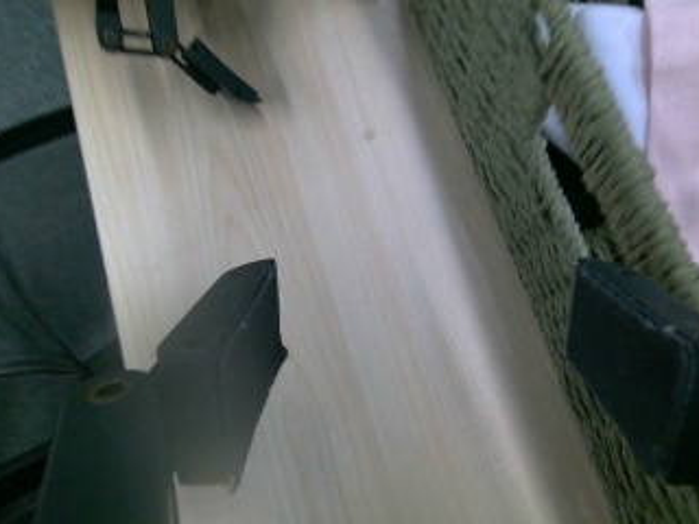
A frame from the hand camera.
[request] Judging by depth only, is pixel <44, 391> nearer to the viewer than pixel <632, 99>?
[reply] nope
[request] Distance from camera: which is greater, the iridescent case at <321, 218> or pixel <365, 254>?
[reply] I don't see the iridescent case anywhere in the frame.
